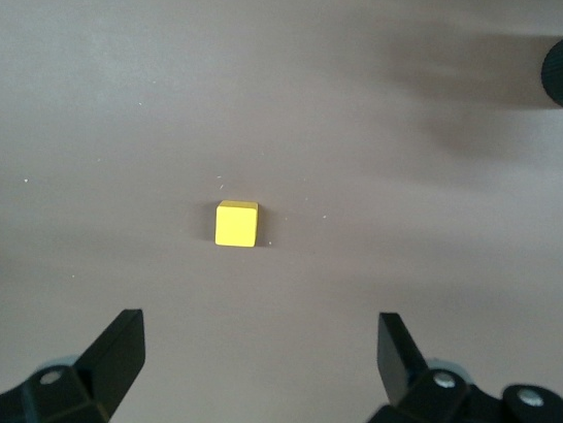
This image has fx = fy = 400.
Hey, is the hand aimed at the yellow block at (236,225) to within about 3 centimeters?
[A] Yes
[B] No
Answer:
B
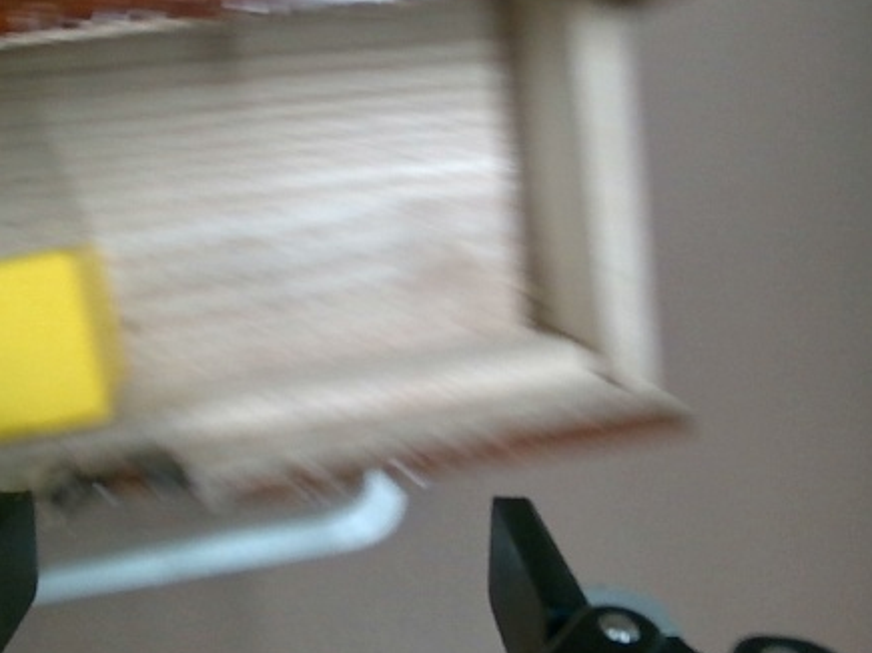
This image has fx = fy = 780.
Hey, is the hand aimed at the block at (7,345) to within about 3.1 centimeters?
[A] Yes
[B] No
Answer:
B
